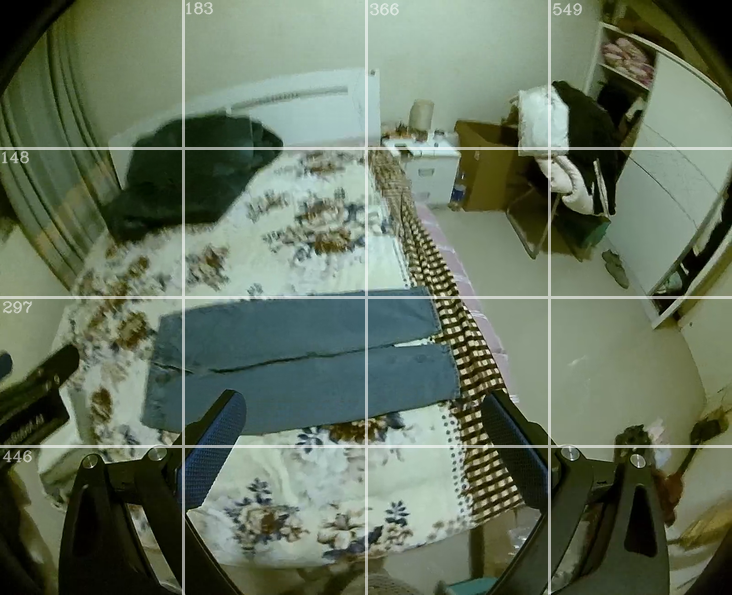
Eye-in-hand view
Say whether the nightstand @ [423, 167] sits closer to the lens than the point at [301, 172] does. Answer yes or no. No.
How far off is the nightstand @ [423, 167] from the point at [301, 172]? 71.0 centimetres.
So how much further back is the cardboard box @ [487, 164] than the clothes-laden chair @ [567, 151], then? 44.3 centimetres.
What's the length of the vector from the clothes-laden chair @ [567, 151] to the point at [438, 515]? 164.2 centimetres.
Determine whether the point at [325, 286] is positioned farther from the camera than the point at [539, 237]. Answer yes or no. No.
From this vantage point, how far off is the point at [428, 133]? 151.8 centimetres.
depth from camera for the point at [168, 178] 90.5 centimetres.
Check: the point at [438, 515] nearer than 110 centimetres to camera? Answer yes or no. Yes.
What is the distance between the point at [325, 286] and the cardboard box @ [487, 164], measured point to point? 136.1 centimetres.
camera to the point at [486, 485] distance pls 50.5 centimetres.
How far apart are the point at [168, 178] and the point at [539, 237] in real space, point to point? 215.2 centimetres.
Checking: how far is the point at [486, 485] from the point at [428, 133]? 183.2 centimetres.
